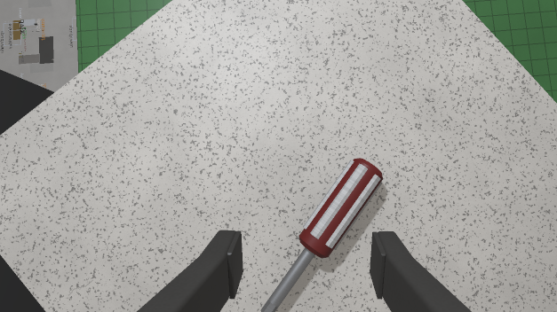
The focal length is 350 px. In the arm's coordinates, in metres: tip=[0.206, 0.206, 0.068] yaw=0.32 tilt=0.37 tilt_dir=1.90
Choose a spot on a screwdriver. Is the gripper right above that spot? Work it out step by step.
Screwdriver: pixel (330, 222)
Spot straight below the gripper: (307, 228)
Offset right in the image ≈ 0.016 m
Offset up in the image ≈ 0.005 m
Image right, in the arm's axes = (cos(yaw), sin(yaw)) = (cos(0.32), sin(0.32)) = (0.949, 0.315)
Image up, in the arm's axes = (-sin(yaw), cos(yaw)) = (-0.315, 0.949)
Move = offset right × image right + offset up × image up = 0.016 × (0.949, 0.315) + 0.005 × (-0.315, 0.949) = (0.014, 0.010) m
Goal = tip + move = (0.206, 0.206) + (0.014, 0.010) = (0.220, 0.216) m
Distance to move = √(0.014² + 0.010²) = 0.017 m
Lined up (within 0.02 m)? 0.017 < 0.02, so yes
